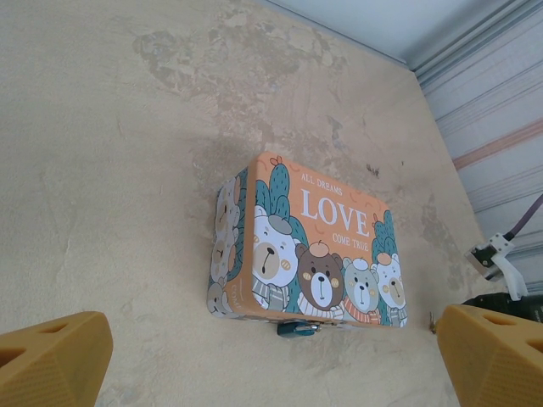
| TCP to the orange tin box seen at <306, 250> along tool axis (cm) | 15.0 |
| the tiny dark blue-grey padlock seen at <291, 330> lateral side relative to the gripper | right |
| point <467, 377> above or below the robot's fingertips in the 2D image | below |
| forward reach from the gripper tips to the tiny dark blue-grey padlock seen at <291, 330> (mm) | 141 |
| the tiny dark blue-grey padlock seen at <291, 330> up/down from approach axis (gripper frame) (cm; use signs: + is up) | -15.7 |
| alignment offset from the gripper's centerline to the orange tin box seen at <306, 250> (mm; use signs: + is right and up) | +29, -78 |
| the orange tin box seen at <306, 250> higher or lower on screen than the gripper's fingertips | higher |
